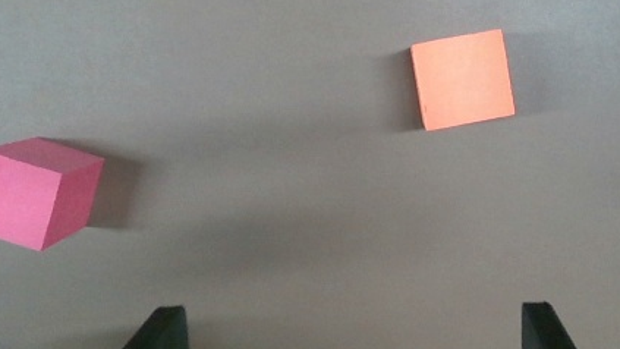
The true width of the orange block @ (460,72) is 61mm.
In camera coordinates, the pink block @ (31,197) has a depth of 394mm.
